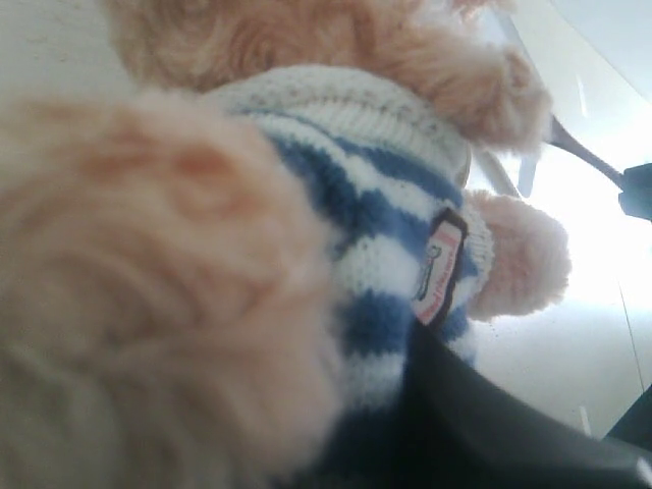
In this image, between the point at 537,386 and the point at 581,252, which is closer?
the point at 537,386

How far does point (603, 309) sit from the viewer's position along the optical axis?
0.754 meters

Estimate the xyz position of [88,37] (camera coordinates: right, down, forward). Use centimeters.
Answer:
(-11.8, -9.2, 25.2)

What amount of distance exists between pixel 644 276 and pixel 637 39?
0.716 meters

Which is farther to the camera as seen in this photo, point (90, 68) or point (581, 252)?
point (581, 252)

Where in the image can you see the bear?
[306, 204]

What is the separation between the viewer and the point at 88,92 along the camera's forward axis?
24.3 cm

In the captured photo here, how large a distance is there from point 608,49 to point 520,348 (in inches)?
44.85

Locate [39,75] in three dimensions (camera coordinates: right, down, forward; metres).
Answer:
(-0.129, -0.066, 0.230)

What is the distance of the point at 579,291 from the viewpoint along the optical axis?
0.696 metres

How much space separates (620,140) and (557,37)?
33.4 centimetres

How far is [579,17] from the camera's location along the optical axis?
115.6 cm

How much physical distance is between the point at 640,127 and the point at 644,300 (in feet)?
2.112

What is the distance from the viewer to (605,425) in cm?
64.3

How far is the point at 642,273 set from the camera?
97.2cm

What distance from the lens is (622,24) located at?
125.5 centimetres

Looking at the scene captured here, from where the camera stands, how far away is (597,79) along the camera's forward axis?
111.6 cm
